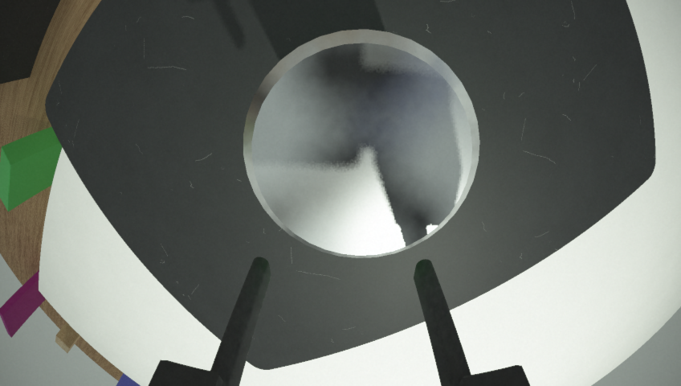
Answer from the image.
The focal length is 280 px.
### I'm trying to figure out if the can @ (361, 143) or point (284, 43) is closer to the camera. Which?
The can @ (361, 143)

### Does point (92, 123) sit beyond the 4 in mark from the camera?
Yes

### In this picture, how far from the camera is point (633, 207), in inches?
~7.9 in

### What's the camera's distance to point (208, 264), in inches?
~9.6 in

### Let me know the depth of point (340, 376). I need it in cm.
~31.4 cm

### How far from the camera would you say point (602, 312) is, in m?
~0.269 m

